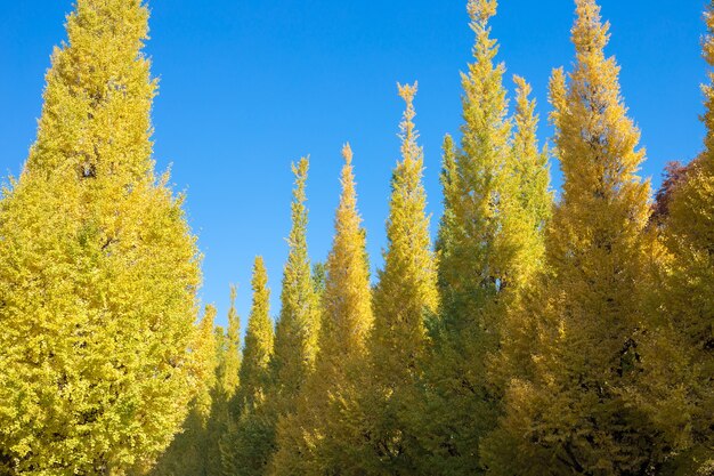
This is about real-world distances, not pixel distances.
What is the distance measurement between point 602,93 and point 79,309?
15368mm

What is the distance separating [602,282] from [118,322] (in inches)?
474

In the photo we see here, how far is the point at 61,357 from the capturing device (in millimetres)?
12523

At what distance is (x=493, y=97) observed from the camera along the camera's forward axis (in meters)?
21.6

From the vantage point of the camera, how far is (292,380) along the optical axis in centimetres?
3438

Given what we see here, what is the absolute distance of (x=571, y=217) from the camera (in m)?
15.5

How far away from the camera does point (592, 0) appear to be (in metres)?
17.8

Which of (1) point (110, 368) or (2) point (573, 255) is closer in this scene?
(1) point (110, 368)

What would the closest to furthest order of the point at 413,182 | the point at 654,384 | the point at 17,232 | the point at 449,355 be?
the point at 654,384, the point at 17,232, the point at 449,355, the point at 413,182

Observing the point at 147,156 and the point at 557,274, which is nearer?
the point at 557,274

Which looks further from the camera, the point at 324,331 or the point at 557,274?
the point at 324,331

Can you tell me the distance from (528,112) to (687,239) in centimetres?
2500

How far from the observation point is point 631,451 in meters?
13.0

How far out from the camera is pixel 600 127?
16609 mm

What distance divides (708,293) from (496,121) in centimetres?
1179

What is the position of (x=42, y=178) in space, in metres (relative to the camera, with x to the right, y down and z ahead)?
(-8.22, -1.55, 14.93)

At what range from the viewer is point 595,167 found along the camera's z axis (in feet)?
52.8

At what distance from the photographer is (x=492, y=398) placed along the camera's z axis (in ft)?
55.4

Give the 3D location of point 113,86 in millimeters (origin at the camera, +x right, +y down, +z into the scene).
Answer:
(-7896, -4919, 18516)

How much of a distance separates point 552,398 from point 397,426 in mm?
10353

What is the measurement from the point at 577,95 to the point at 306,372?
924 inches

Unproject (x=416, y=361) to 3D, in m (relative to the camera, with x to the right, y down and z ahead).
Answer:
(2.27, 4.67, 21.66)

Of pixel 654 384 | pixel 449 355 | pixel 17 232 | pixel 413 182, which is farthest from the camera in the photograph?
pixel 413 182
